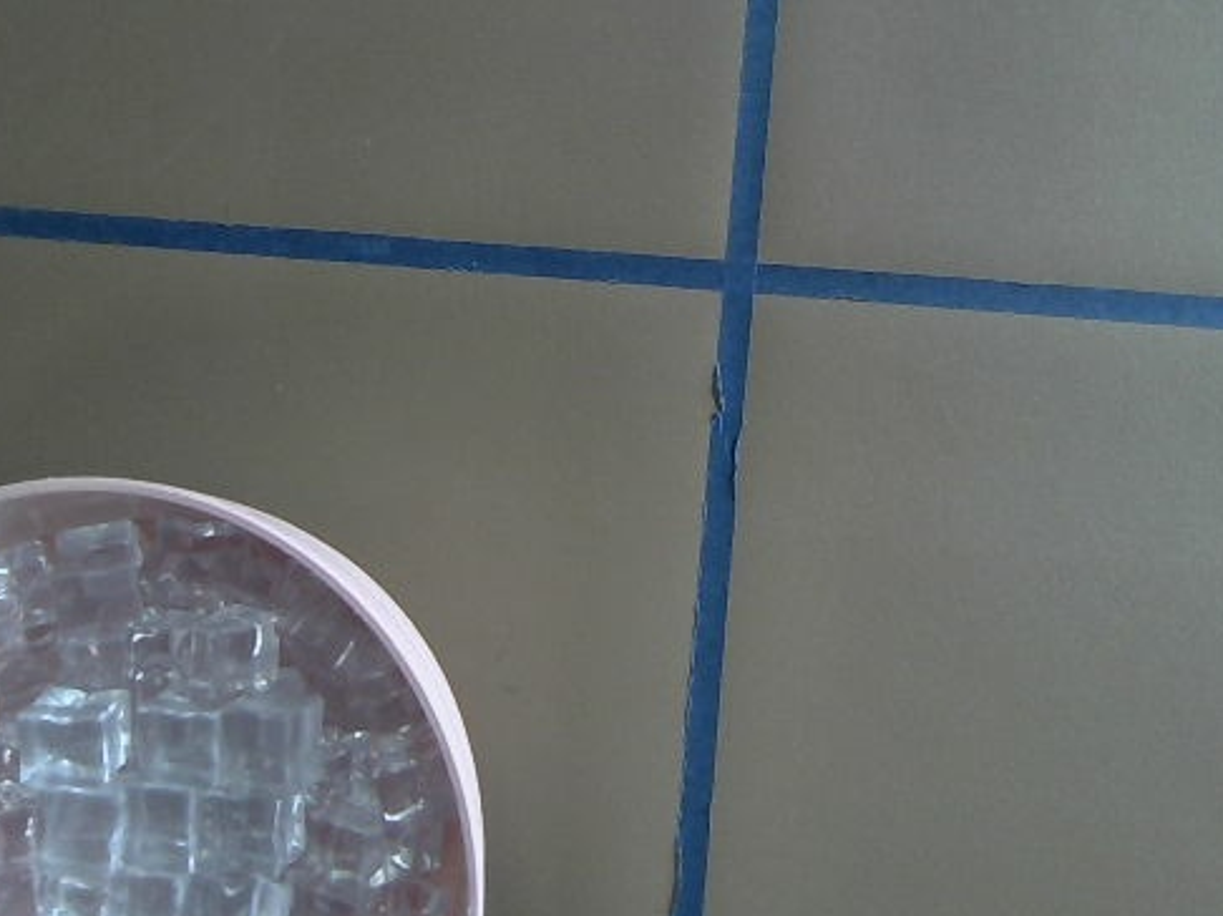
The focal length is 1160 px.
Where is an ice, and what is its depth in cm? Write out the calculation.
Location: (74, 733)
Edges: (18, 736), (129, 736)
Size in the image = 129 - 18 = 111 px
Real size ≈ 3.1 cm
Distance = focal length · real size / size in the image = 1160 · 3.1 / 111 = 32.4 cm
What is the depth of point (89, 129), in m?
0.40
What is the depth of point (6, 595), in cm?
33.5
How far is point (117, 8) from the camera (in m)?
0.40
